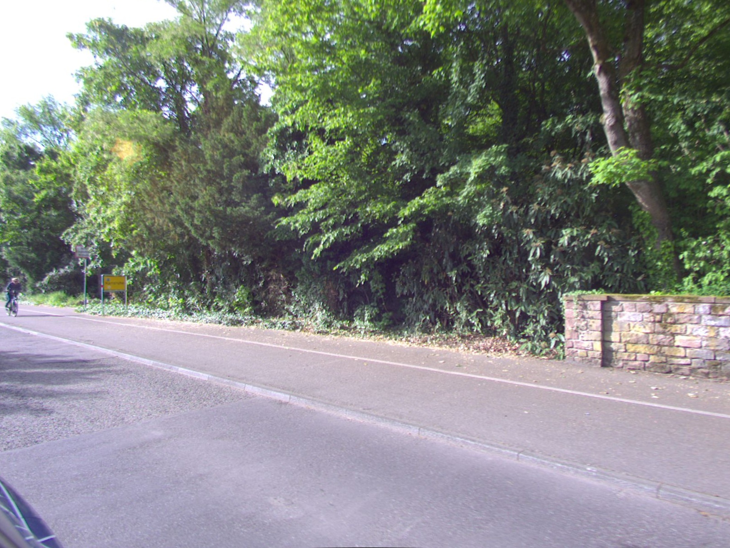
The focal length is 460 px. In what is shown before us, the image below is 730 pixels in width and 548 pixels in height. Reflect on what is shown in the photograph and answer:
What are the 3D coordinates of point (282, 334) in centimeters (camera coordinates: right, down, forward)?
(-227, 162, 1262)

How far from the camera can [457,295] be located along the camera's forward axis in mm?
11068

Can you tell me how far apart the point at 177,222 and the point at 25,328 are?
7908 mm

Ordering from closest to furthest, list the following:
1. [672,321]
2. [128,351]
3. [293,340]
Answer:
[672,321]
[128,351]
[293,340]

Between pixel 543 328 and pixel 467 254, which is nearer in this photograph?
pixel 543 328

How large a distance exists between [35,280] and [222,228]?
29.3m

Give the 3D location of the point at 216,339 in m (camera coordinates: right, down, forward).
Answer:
(-3.85, 1.64, 11.84)

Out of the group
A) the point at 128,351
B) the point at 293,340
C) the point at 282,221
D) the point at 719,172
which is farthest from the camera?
the point at 282,221

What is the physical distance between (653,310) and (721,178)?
3.01m

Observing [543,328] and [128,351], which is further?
[128,351]

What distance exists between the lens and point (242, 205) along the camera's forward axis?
46.8 feet

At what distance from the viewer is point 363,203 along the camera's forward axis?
460 inches

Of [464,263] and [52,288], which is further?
[52,288]

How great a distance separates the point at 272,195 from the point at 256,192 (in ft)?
1.59

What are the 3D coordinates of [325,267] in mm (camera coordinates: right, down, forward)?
(-1122, -182, 12775)

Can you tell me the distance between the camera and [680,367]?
22.5 ft

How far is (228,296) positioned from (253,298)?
6.12 ft

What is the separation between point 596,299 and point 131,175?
52.0 feet

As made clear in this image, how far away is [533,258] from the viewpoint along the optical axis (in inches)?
353

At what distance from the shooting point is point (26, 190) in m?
38.9

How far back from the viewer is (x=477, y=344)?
9.40 meters

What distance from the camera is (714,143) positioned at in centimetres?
836

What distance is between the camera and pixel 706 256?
25.4ft
